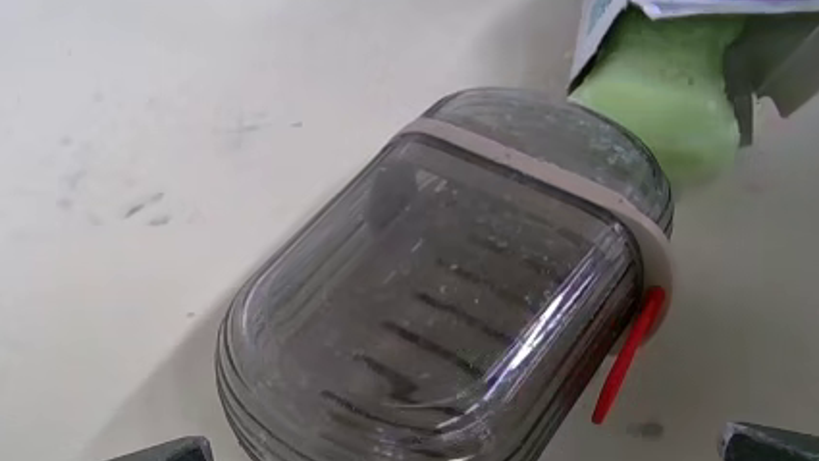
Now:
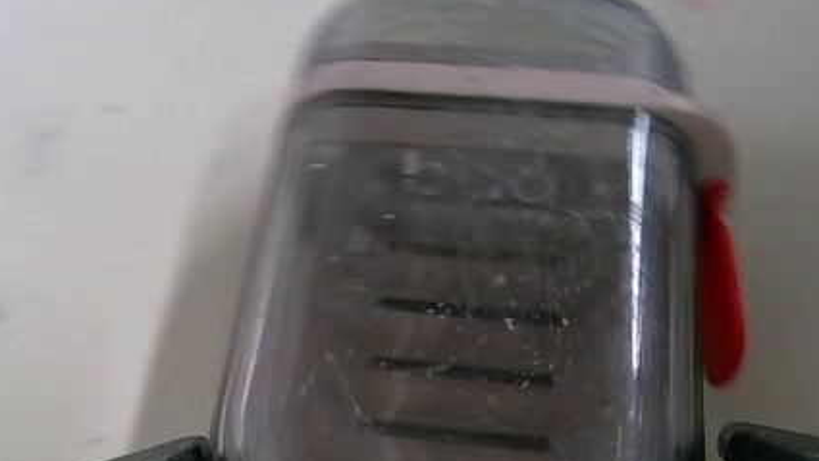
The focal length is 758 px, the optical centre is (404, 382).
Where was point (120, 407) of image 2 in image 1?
[217, 303]
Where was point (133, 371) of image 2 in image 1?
[236, 285]
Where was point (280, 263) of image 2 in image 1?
[350, 218]
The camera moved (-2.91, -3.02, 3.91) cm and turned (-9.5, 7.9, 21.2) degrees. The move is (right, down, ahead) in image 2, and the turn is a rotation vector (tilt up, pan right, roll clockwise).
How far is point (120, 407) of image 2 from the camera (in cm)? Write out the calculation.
Match in image 1: (217, 303)
Lens distortion: small
Corrected for the turn = (217, 303) rotated by (9.5, -7.9, -21.2) degrees = (56, 268)
Disparity in y = 268 - 407 = -139 px
Pixels from centre = 268 - 382 = -114 px
Depth = (focal length × move down - pixels from centre × move ahead) / disparity = (758 × (-3.02) - (-114) × 3.91) / (-139) = (-2289.16 - (-445.74)) / (-139) = -1843.42 / (-139) = 13.3 cm
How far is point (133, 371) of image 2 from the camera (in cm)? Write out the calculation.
Match in image 1: (236, 285)
Lens distortion: small
Corrected for the turn = (236, 285) rotated by (9.5, -7.9, -21.2) degrees = (68, 242)
Disparity in y = 242 - 371 = -129 px
Pixels from centre = 242 - 382 = -140 px
Depth = (focal length × move down - pixels from centre × move ahead) / disparity = (758 × (-3.02) - (-140) × 3.91) / (-129) = (-2289.16 - (-547.4)) / (-129) = -1741.76 / (-129) = 13.5 cm
